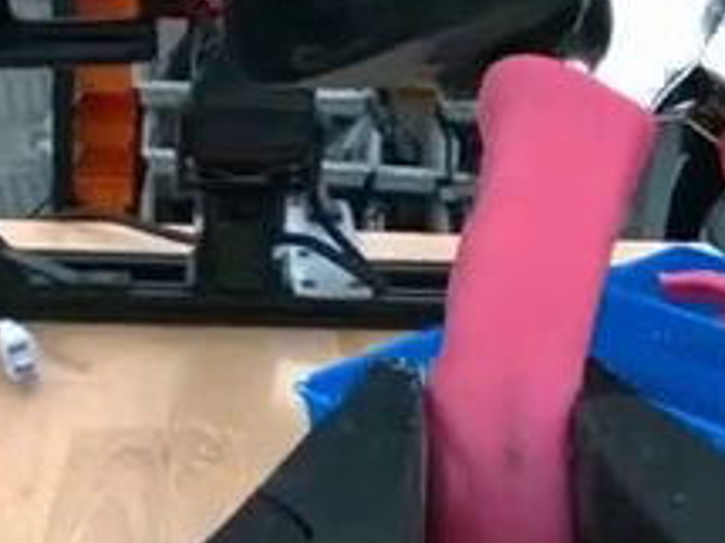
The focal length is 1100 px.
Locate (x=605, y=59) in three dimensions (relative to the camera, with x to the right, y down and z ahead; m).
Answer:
(0.024, -0.021, 0.105)

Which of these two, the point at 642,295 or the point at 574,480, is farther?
the point at 642,295

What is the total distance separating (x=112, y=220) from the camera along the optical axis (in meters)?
0.809

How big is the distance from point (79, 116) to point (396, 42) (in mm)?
2677

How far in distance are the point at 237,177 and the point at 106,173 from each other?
82.52 inches

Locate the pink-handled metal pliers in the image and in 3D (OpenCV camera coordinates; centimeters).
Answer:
[541, 227], at (1.6, -0.4, 9.6)

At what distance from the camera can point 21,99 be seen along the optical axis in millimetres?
3007

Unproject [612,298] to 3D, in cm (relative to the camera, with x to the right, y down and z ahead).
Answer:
(13.9, 1.5, 60.5)

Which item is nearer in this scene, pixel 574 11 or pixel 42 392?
pixel 574 11

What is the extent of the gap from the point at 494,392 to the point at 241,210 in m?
0.586

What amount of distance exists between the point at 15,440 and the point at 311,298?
0.693ft

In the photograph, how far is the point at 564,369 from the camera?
0.304 ft

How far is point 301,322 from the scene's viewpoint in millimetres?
683

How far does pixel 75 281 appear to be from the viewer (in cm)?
66.0

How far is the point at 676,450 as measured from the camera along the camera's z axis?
0.083 meters

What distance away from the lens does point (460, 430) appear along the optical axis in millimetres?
91

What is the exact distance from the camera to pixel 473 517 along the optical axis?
0.089m

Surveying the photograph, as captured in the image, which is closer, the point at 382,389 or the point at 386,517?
the point at 386,517
